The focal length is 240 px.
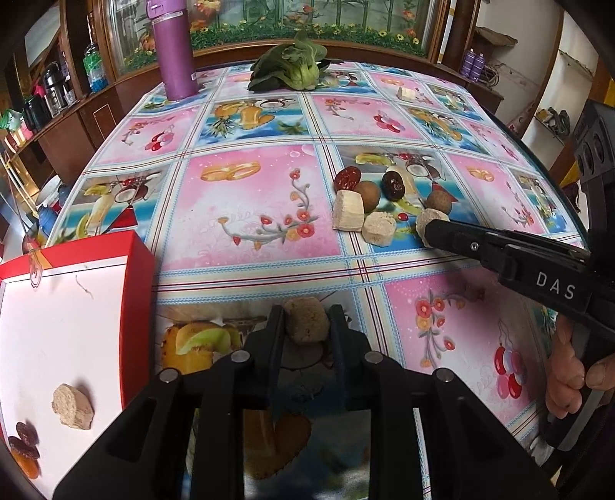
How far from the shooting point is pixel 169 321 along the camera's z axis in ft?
0.394

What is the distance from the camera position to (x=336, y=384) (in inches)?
4.24

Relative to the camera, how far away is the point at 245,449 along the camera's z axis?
0.085 metres

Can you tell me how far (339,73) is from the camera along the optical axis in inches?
14.29

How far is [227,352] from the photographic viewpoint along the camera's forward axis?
0.114m

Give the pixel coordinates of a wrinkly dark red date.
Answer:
[20, 446]

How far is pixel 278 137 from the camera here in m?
0.221

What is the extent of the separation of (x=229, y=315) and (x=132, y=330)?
0.184 feet

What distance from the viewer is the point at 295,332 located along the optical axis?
112 mm

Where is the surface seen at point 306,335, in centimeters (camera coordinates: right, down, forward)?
(0.1, 4.0, 11.1)

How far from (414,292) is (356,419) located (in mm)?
85

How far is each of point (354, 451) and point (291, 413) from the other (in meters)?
0.040

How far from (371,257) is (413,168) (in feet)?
0.405

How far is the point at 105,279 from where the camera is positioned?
11.6cm

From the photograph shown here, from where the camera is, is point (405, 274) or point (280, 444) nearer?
point (280, 444)

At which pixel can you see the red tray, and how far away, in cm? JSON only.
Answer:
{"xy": [137, 269], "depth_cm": 10.3}

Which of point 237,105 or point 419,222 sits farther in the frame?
point 237,105

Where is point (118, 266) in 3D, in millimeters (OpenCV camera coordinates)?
(-123, 8, 121)

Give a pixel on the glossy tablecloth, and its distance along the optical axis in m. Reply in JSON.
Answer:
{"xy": [250, 215], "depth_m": 0.165}
